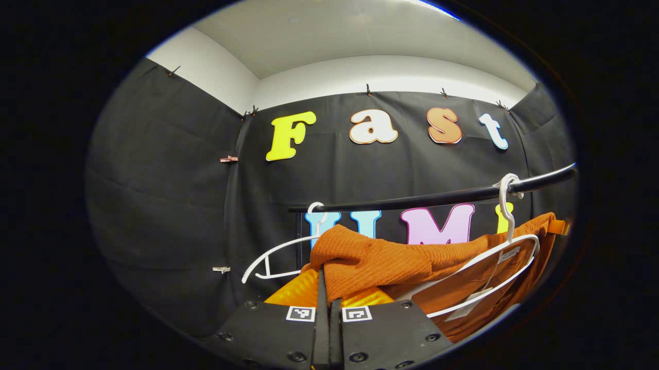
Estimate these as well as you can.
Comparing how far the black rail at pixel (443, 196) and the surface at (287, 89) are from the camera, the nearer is the black rail at pixel (443, 196).
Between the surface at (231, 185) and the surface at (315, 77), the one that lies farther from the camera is the surface at (315, 77).
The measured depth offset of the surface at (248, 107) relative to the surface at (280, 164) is 84.1 cm.
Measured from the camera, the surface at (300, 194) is 78.0 cm away.
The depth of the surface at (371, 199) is 68.7 cm.
